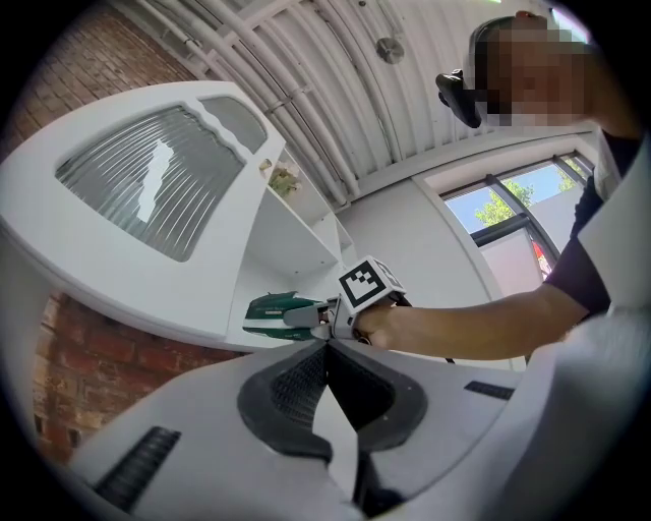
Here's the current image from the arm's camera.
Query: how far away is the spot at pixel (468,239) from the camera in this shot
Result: The depth is 37.6 inches.
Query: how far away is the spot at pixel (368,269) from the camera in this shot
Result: The depth is 8.4 inches.
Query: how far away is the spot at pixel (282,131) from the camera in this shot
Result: The depth is 38.3 inches.
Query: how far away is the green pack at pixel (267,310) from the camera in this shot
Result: The depth is 11.4 inches.
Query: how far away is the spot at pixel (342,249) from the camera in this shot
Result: The depth is 42.1 inches.
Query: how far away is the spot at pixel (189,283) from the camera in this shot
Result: The depth is 4.9 inches.
